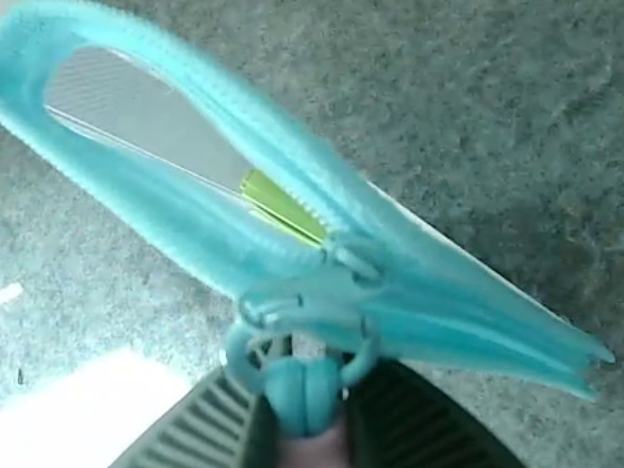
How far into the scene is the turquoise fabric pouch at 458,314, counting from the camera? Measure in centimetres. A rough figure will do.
roughly 13 centimeters

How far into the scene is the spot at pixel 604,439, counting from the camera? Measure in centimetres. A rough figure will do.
roughly 27 centimeters

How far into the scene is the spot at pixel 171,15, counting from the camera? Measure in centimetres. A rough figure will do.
roughly 37 centimeters

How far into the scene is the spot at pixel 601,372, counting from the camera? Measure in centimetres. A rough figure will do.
roughly 27 centimeters

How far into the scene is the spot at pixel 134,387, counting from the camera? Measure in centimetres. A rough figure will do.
roughly 36 centimeters

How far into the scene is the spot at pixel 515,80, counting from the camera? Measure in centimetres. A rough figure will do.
roughly 29 centimeters

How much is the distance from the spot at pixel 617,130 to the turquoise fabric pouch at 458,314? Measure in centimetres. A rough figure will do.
roughly 19 centimeters

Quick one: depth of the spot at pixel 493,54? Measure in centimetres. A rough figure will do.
roughly 30 centimeters

